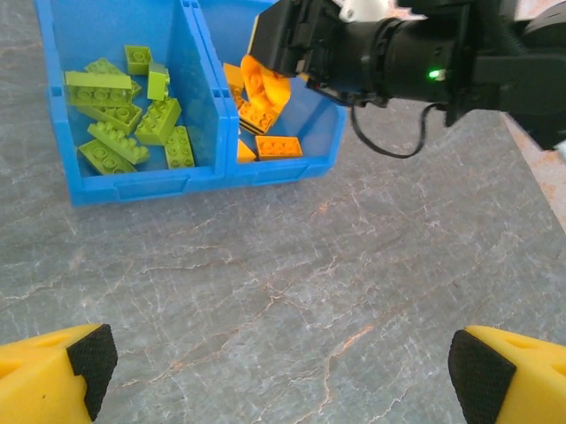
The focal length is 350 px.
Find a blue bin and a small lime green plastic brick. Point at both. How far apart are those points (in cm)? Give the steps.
Blue bin: pixel (187, 37), depth: about 39.4 cm
Small lime green plastic brick: pixel (101, 156), depth: about 38.1 cm
Gap in the image plane: about 16.6 cm
Depth gap = 39.4 - 38.1 = 1.3 cm
Straight-line distance = sqrt(gap in the image plane^2 + depth gap^2) = sqrt(16.6^2 + 1.3^2) = 16.7 cm
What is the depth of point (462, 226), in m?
0.59
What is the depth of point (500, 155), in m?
0.73
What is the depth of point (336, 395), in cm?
38.1
